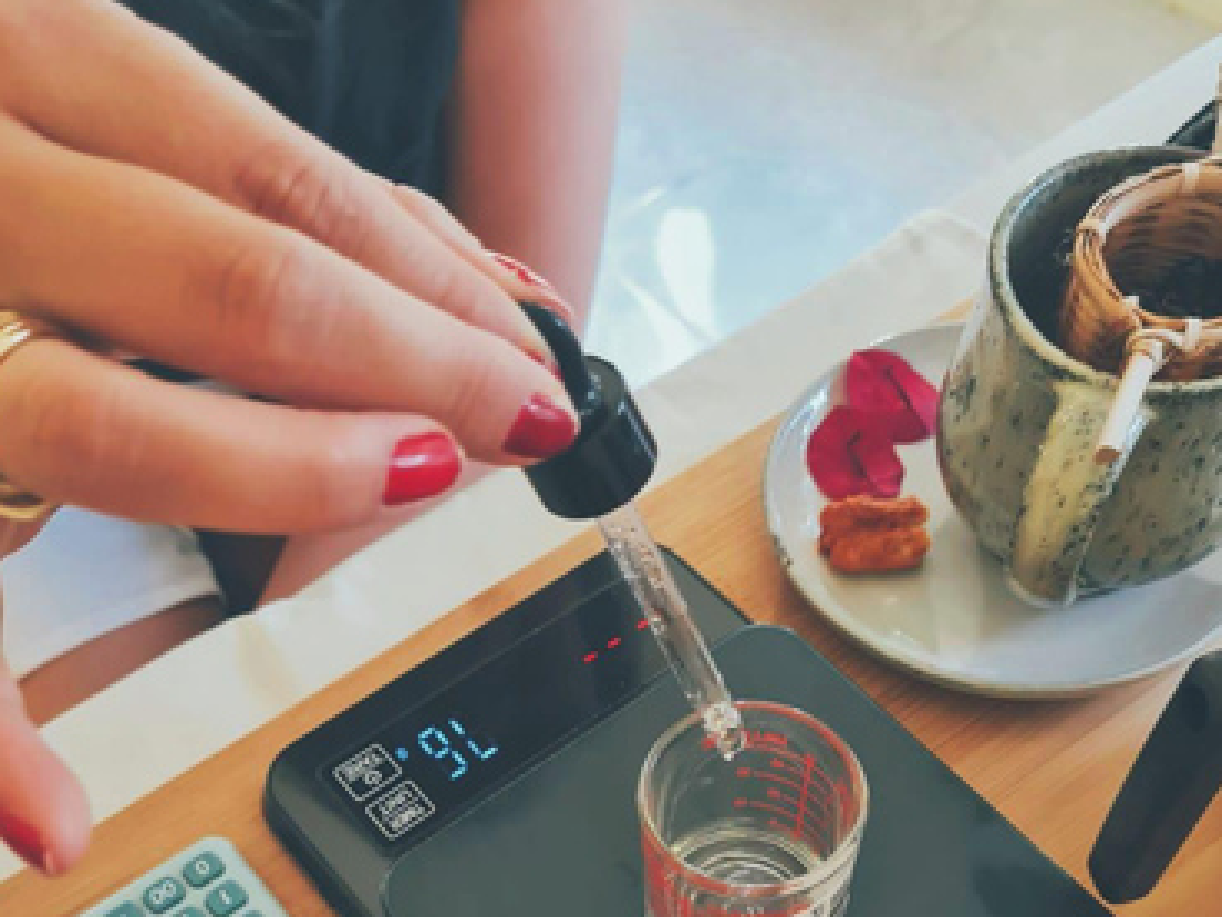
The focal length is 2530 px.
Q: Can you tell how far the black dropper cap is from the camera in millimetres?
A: 516 mm.
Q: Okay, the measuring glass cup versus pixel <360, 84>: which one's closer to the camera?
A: The measuring glass cup.
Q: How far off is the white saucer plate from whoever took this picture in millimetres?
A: 633 mm.
